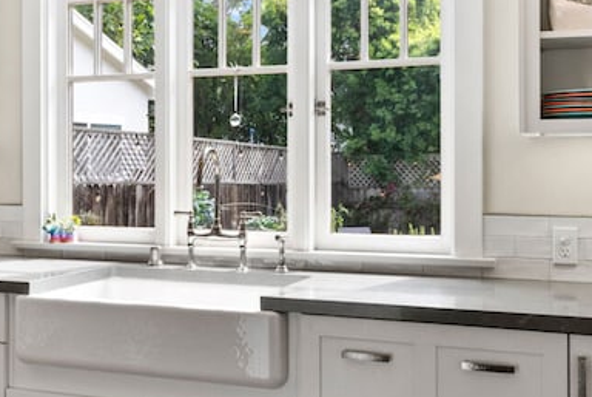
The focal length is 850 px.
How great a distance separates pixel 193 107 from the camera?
3.33 metres

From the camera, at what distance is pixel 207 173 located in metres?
3.29

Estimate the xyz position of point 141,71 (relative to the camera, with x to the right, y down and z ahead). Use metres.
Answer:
(-0.63, -0.51, 3.39)

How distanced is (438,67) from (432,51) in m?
0.06

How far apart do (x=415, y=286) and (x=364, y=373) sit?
426mm

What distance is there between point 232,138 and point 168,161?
272 mm

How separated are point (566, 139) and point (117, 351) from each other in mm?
1572

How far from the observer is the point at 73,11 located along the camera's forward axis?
3.49 meters

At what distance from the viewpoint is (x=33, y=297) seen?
2635 mm

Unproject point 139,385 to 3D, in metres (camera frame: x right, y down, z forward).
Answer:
(-0.47, 0.56, 2.55)

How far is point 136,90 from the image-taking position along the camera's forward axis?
11.2 feet

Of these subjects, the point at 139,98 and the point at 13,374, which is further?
the point at 139,98

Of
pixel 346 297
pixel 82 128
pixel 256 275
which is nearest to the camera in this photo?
pixel 346 297

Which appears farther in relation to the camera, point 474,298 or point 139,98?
point 139,98

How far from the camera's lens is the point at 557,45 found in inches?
107

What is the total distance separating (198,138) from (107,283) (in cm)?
67

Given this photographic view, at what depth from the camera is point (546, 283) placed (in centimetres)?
278

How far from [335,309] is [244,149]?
1061 mm

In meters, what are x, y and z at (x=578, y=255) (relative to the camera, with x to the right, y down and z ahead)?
(0.90, 0.18, 2.80)

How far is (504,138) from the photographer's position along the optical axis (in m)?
2.89

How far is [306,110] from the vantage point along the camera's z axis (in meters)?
3.11

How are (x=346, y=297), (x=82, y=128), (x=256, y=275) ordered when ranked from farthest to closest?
(x=82, y=128), (x=256, y=275), (x=346, y=297)
